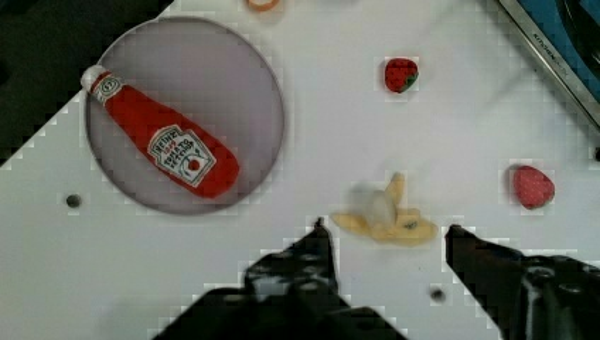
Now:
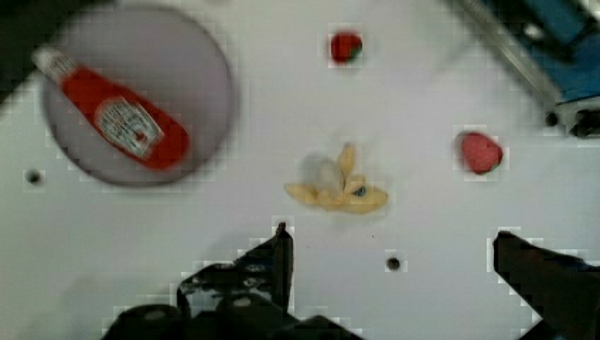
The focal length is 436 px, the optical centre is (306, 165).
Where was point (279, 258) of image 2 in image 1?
on the gripper
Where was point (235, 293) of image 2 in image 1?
on the gripper
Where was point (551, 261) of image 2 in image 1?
on the gripper
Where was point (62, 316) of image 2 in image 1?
out of view
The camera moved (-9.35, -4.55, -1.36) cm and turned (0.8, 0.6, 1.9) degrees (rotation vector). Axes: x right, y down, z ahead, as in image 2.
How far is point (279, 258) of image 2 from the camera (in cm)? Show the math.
Same point in image 1: it moves with the camera, so can't triangulate
Estimated depth: about 12.9 cm
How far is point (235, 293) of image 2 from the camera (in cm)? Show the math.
Same point in image 1: it moves with the camera, so can't triangulate
Estimated depth: about 10.8 cm
